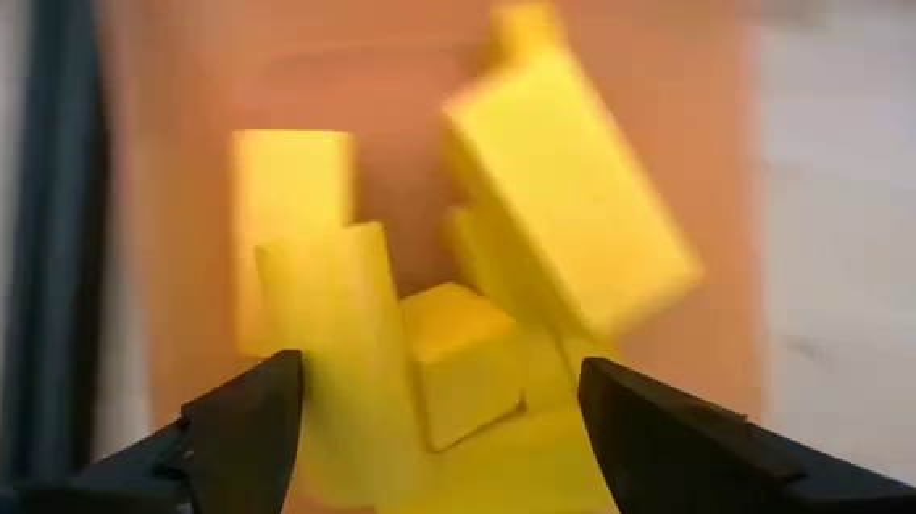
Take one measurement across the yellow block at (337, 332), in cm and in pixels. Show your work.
Physical size ≈ 5.9 cm
Edges: (318, 237), (371, 503)
Size in the image = √((371 - 318)² + (503 - 237)²) = 271 px
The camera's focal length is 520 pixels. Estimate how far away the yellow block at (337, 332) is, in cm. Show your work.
Depth = focal length · physical size / size in the image = 520 · 5.9 / 271 = 11.3 cm
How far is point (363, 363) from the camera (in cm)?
11.2
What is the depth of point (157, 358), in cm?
17.0
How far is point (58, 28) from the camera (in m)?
0.144
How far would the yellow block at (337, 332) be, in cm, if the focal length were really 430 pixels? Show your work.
Depth = focal length · physical size / size in the image = 430 · 5.9 / 271 = 9.4 cm
